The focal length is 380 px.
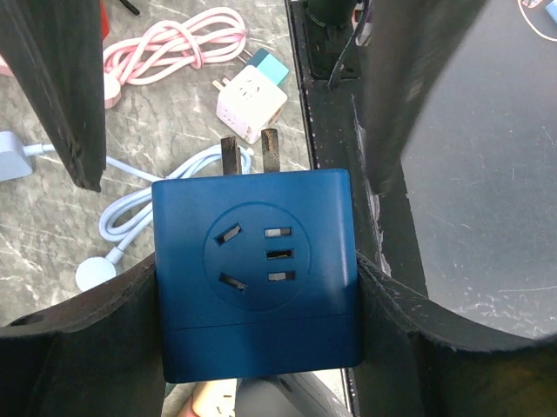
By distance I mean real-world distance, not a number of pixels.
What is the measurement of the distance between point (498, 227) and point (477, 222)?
1.33 inches

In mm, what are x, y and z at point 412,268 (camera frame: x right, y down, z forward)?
(166, 74, 464)

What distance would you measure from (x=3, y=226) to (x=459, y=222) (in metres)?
0.532

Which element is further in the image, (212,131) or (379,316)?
(212,131)

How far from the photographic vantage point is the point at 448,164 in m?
0.509

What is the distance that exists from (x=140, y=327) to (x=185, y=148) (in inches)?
14.23

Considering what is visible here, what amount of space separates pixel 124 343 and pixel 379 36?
111mm

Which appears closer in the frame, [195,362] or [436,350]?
[436,350]

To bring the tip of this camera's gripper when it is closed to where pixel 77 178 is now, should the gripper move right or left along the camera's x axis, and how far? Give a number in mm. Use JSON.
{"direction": "left", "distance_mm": 56}

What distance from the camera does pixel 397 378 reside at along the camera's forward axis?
0.081 meters

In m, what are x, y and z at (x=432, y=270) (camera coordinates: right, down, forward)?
(0.195, 0.079, 0.470)

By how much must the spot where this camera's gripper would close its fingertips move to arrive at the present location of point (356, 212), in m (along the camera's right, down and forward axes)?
(0.101, -0.013, 0.316)

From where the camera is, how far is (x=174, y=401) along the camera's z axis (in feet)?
1.246

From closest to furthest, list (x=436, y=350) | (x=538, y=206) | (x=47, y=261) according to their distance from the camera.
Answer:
(x=436, y=350) < (x=47, y=261) < (x=538, y=206)

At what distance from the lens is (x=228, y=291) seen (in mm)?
106

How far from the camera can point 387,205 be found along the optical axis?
0.475 m

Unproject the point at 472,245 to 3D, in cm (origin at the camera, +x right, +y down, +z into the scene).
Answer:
(25.6, 4.9, 49.2)

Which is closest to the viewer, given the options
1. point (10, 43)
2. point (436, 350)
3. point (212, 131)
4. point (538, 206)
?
point (436, 350)

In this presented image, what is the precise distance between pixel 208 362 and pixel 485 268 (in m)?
0.484

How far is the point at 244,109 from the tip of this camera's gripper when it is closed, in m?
0.287

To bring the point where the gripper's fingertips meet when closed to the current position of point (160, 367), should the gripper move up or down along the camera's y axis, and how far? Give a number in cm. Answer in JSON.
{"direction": "down", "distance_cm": 3.0}

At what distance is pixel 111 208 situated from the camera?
0.390 m

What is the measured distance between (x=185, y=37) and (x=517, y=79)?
49.5 centimetres

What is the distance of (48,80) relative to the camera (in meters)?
0.093

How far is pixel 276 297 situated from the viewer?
10.7 centimetres

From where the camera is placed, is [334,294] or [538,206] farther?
[538,206]

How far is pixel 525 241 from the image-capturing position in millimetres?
513
